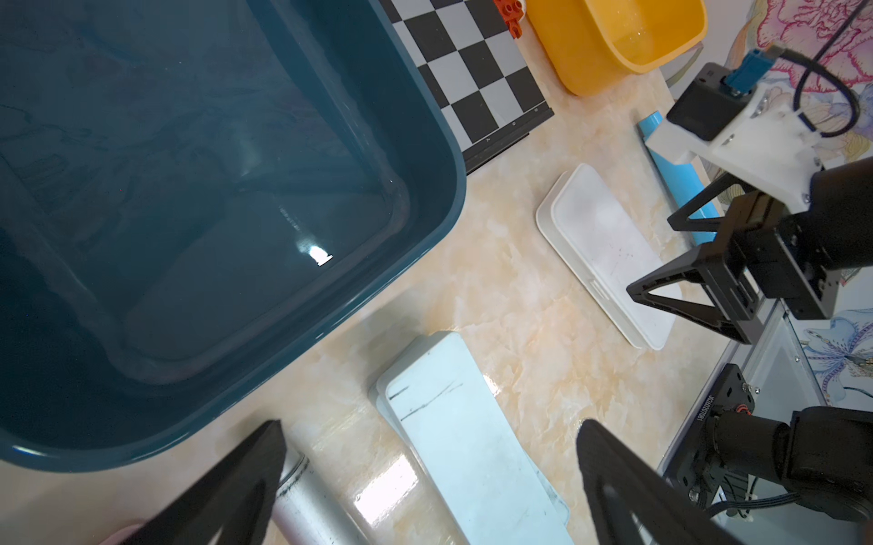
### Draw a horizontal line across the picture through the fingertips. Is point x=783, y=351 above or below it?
Above.

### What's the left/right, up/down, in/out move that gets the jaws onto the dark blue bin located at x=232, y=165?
Left by 0.136 m, up by 0.051 m and forward by 0.153 m.

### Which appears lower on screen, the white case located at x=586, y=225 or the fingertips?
The fingertips.

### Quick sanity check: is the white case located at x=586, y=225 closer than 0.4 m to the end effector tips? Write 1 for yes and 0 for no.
1

